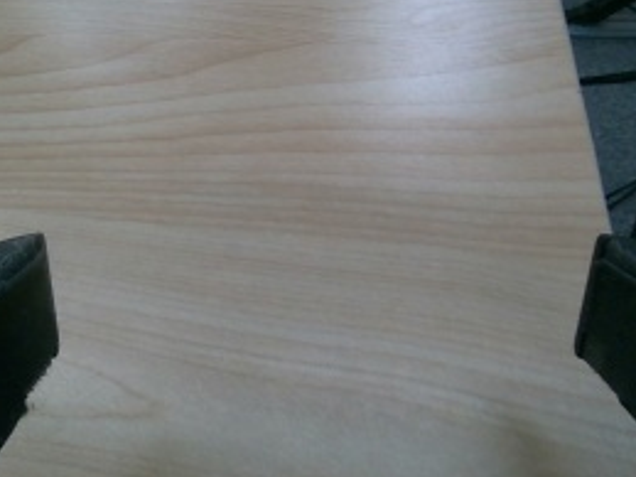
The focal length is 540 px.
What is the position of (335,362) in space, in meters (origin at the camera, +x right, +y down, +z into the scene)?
(0.004, 0.028, 0.123)

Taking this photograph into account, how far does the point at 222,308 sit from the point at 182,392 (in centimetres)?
2.2

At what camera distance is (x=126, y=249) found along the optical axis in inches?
5.57

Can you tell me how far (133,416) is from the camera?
0.379 feet

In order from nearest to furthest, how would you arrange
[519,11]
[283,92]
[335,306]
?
1. [335,306]
2. [283,92]
3. [519,11]

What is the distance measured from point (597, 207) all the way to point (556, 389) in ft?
0.176

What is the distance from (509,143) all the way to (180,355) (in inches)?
4.35

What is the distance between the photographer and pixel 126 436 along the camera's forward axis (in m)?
0.113

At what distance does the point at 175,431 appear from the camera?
11.4 cm

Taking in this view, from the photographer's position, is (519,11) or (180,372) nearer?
(180,372)

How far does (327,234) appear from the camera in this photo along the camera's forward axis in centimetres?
14.3

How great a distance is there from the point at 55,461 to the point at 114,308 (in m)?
0.037

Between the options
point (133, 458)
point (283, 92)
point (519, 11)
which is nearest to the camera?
point (133, 458)

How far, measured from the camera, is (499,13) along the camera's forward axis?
19.9 centimetres

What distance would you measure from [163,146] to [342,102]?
0.059m

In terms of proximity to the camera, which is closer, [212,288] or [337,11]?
[212,288]

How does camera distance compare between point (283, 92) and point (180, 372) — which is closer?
point (180, 372)

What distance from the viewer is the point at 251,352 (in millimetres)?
124

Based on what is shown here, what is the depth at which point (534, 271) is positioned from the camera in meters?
0.136

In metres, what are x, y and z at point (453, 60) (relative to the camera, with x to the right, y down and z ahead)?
(0.045, -0.061, 0.184)

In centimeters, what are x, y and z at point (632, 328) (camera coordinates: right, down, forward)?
(4.5, 1.3, 8.1)

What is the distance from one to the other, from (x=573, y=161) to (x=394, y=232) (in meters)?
0.057

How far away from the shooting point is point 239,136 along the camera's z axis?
16.5 cm
